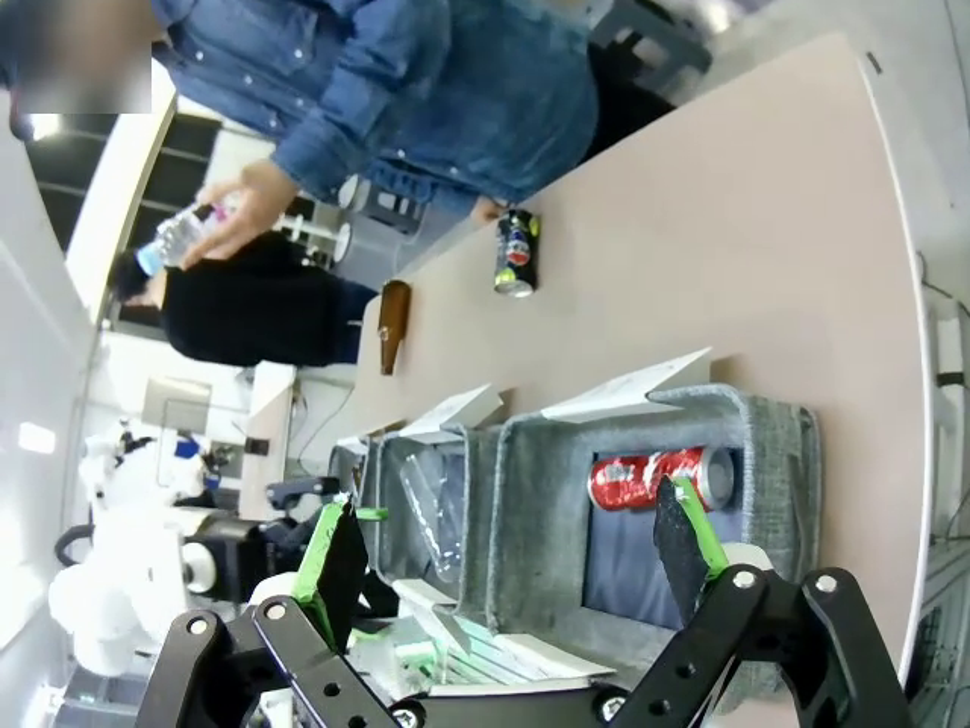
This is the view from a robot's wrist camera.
1. which one is more distant the brown bottle at column 396, row 296 or the dark can at column 517, row 269
the brown bottle
2. So how long's the dark can at column 517, row 269 in cm?
11.6 cm
3. Planning a pinch grasp: is the dark can at column 517, row 269 narrower than the 3 cm finger gap? Yes or no?
no
4. Could you tell me how far apart the brown bottle at column 396, row 296 and the red can at column 625, row 484 really are in cm?
74.0 cm
